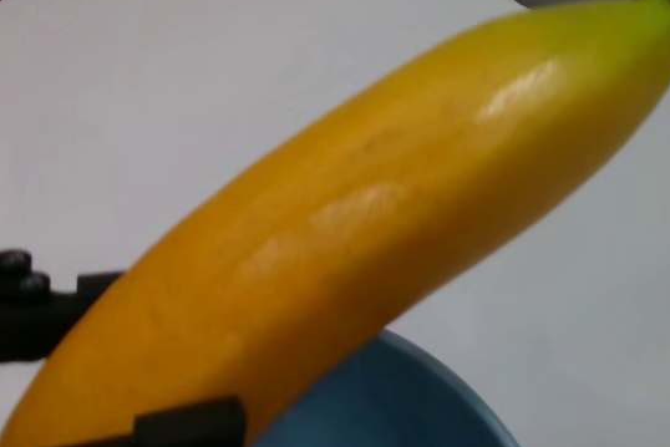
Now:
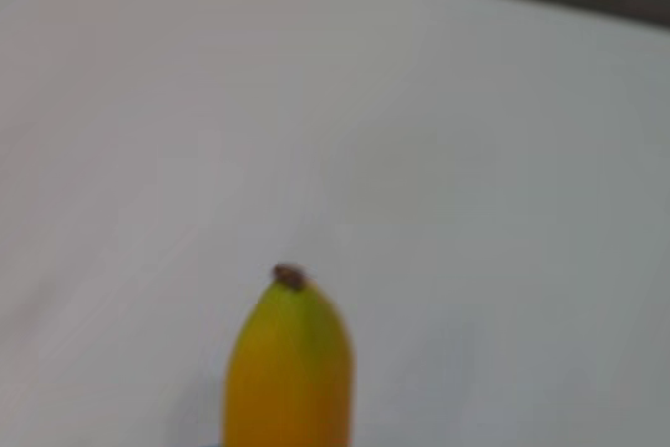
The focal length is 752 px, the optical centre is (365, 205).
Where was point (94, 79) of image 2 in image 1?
[255, 95]
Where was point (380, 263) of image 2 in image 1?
[566, 291]
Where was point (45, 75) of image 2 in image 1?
[207, 90]
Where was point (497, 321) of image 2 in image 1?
out of view
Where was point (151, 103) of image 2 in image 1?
[312, 120]
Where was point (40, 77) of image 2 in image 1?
[202, 92]
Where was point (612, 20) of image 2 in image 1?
out of view
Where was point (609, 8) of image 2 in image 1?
out of view
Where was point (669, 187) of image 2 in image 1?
out of view
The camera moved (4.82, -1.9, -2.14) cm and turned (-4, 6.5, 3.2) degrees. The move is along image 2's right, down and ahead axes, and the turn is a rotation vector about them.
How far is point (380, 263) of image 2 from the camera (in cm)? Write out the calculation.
Match in image 1: (566, 291)
Lens distortion: small
Corrected for the turn = (566, 291) rotated by (4, -6.5, -3.2) degrees = (479, 228)
Disparity in x = 479 - 380 = 99 px
Pixels from centre = 479 - 365 = 114 px
Depth = (focal length * move right - pixels from centre * move ahead) / disparity = (752 * 4.82 - 114 * (-2.14)) / 99 = (3624.64 - (-243.96)) / 99 = 3868.6 / 99 = 39.1 cm
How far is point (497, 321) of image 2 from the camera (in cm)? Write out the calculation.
Match in image 1: out of view, so can't triangulate
Depth ~ 36.4 cm
